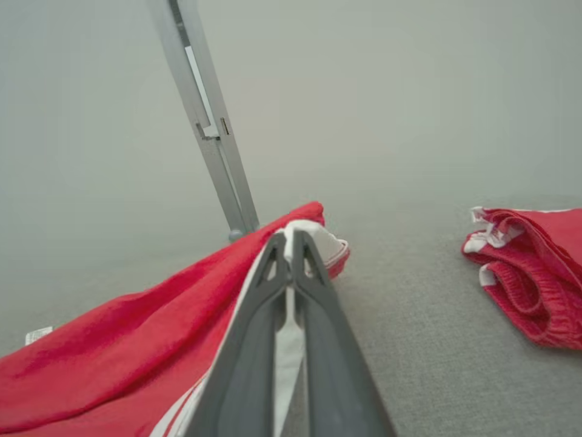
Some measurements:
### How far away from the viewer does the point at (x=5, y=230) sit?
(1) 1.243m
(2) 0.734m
(2) 0.734m

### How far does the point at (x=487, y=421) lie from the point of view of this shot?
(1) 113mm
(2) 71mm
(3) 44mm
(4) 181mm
(4) 181mm

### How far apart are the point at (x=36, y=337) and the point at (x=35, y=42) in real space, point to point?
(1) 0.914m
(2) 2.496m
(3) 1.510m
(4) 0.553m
(4) 0.553m

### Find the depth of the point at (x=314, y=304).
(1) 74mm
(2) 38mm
(1) 74mm

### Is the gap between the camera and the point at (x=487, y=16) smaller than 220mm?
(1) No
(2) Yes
(1) No

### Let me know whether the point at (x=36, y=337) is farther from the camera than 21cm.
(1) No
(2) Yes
(2) Yes

